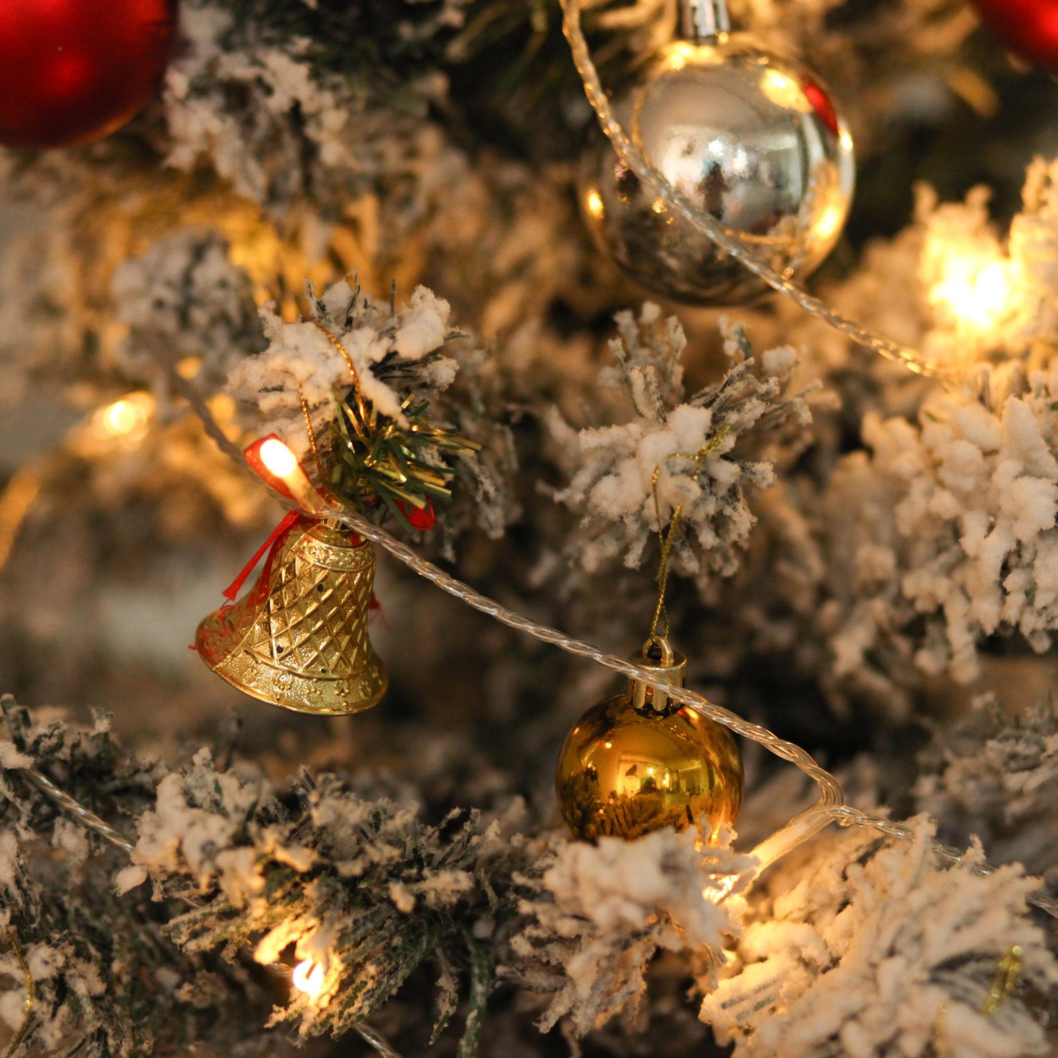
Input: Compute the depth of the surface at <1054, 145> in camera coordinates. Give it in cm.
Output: The depth is 37.5 cm.
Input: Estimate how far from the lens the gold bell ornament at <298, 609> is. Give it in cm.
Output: Roughly 27.0 cm from the viewpoint.
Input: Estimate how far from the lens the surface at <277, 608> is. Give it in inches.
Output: 10.7 in or so.
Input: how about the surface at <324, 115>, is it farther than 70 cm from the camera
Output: No.
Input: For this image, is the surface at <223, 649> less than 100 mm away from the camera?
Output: No.
